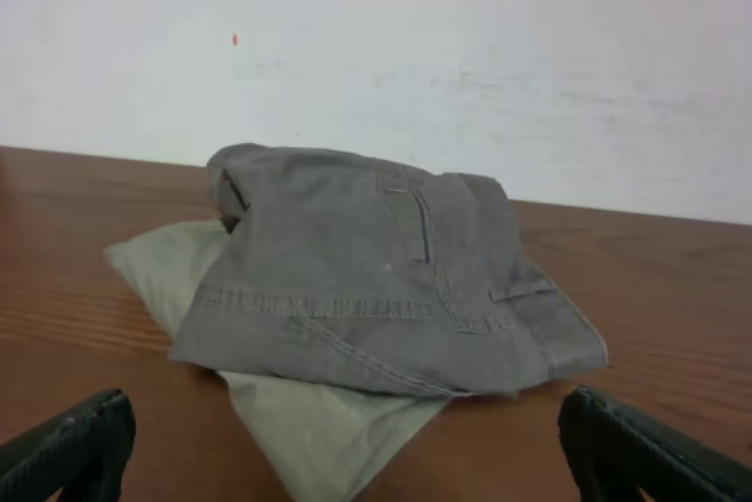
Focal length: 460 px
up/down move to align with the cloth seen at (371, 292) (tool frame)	Down by 0.062 metres.
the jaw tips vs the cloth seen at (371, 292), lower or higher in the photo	Lower.
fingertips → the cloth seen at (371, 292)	0.163 metres.
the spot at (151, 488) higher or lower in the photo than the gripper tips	Lower.
